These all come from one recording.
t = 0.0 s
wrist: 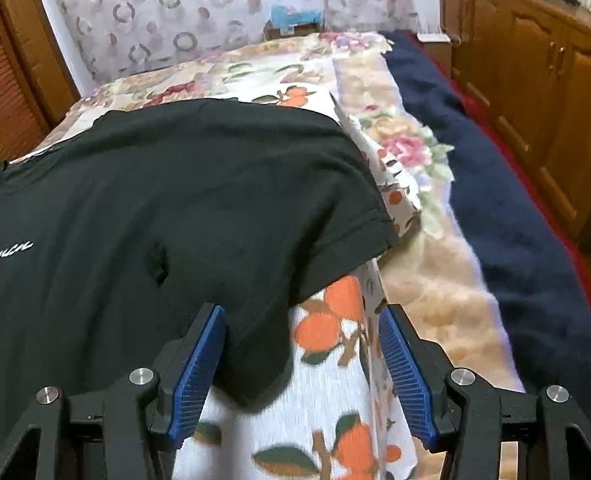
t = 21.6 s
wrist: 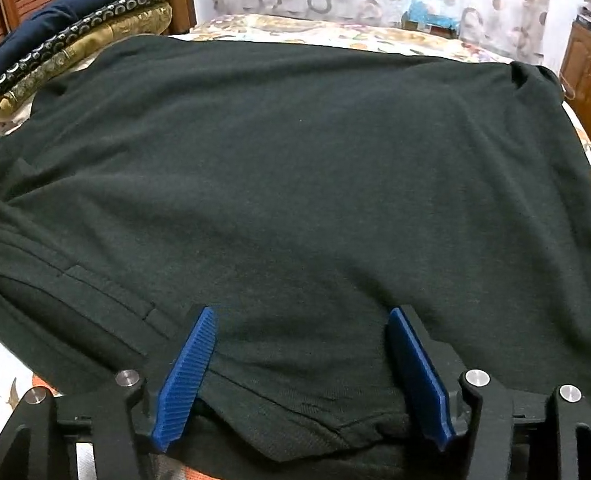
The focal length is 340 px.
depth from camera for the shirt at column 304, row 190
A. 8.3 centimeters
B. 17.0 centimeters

B. 17.0 centimeters

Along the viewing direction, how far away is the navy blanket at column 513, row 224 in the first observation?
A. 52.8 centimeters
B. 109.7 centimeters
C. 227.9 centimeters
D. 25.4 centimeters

A. 52.8 centimeters

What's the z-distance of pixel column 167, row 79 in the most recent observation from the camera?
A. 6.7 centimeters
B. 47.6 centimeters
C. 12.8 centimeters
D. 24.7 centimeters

D. 24.7 centimeters

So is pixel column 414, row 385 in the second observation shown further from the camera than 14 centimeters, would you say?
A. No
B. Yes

A. No

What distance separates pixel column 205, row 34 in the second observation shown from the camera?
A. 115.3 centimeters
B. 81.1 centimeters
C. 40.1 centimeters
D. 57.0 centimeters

A. 115.3 centimeters

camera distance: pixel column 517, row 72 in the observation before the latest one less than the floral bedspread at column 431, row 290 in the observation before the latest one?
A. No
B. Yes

A. No

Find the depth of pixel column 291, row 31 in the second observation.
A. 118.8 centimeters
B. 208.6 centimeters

A. 118.8 centimeters

